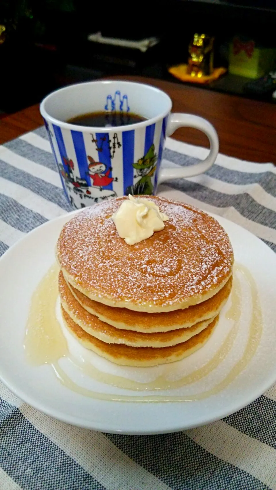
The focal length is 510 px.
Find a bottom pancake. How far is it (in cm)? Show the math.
Position in the image: (138, 352)
Edge pixels: (74, 337), (200, 347)
Span in pixels = √((200 − 74)² + (347 − 337)²) = 126 px
Real span ≈ 6.8 cm
Depth = focal length × real span / span in pixels = 510 × 6.8 / 126 = 27.5 cm
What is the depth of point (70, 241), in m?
0.298
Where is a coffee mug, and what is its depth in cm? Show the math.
Position in the image: (118, 144)
Edge pixels: (49, 137), (217, 144)
Span in pixels = √((217 − 49)² + (144 − 137)²) = 168 px
Real span ≈ 12.7 cm
Depth = focal length × real span / span in pixels = 510 × 12.7 / 168 = 38.6 cm
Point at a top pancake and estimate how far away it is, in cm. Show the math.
Position in the image: (148, 260)
Edge pixels: (56, 255), (232, 262)
Span in pixels = √((232 − 56)² + (262 − 255)²) = 176 px
Real span ≈ 9.6 cm
Depth = focal length × real span / span in pixels = 510 × 9.6 / 176 = 27.8 cm
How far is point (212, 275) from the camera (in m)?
0.272
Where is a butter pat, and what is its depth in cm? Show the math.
Position in the image: (138, 219)
Edge pixels: (115, 224), (165, 214)
Span in pixels = √((165 − 115)² + (224 − 214)²) = 51 px
Real span ≈ 2.9 cm
Depth = focal length × real span / span in pixels = 510 × 2.9 / 51 = 29.0 cm
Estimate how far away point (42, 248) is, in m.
0.339
